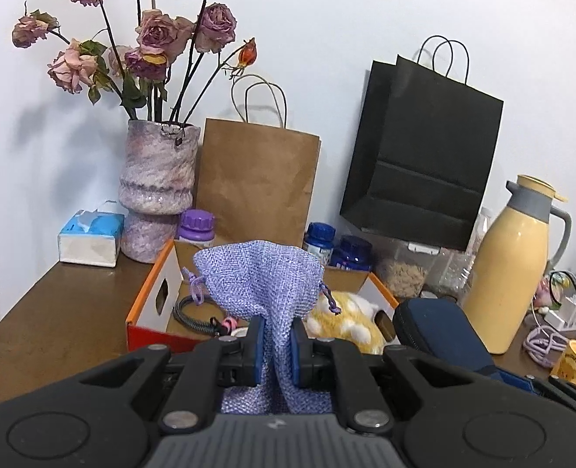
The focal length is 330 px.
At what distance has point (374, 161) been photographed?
53.7cm

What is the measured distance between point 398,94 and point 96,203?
2.022 feet

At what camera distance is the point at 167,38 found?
33.4cm

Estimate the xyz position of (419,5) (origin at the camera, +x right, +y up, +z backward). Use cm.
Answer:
(28.7, 49.3, -53.4)

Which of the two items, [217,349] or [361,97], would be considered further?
[361,97]

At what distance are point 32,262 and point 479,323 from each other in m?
0.95

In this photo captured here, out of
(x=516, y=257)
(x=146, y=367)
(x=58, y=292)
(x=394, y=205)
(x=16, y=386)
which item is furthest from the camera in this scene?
(x=394, y=205)

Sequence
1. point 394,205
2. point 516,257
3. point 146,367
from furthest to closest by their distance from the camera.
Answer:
point 394,205
point 516,257
point 146,367

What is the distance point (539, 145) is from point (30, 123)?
125.5 cm

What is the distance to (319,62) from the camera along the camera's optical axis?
1.846 feet

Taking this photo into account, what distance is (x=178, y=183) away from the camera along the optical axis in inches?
19.47

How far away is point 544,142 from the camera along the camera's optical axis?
26.77 inches

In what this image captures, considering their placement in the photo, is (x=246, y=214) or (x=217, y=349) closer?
(x=217, y=349)

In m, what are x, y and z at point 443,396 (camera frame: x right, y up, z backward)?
(0.036, -0.037, -0.062)

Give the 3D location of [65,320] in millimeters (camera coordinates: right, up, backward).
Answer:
(-275, -105, -325)

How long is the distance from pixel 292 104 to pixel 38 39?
58.0cm

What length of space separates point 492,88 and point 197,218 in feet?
2.38

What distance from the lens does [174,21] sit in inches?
13.07

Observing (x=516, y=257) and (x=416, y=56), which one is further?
(x=416, y=56)

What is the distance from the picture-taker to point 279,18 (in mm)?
521

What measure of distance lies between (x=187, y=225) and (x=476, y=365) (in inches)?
17.65

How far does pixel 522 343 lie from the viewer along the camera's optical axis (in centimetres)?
52.9

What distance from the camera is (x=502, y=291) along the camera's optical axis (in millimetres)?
455
